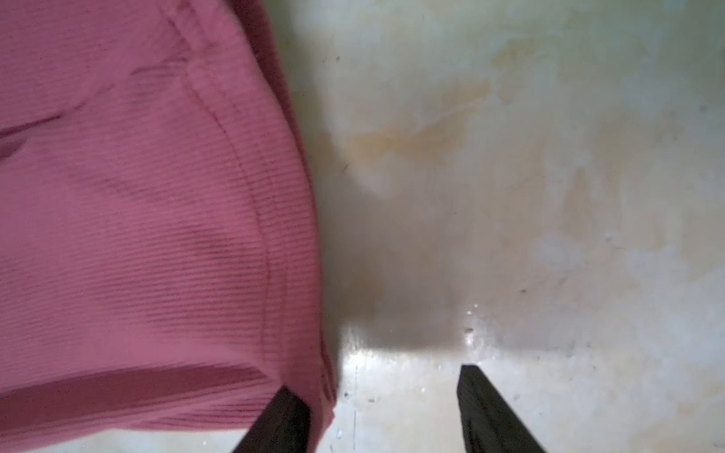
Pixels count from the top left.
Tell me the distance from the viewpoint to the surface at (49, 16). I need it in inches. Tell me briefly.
The range from the camera to the surface at (49, 16) is 3.6 in.
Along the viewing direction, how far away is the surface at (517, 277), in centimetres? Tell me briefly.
Along the camera's viewing axis, the surface at (517, 277) is 10.0 cm out.
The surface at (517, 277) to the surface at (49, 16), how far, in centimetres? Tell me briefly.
Taking depth into account, the surface at (517, 277) and the surface at (49, 16) are 16.1 cm apart.
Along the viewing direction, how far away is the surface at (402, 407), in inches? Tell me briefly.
In camera coordinates, the surface at (402, 407) has a depth of 4.5 in.
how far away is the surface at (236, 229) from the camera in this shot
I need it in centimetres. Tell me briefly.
Seen from the camera, the surface at (236, 229) lies at a depth of 10.1 cm.
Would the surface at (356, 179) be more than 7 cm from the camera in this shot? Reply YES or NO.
YES
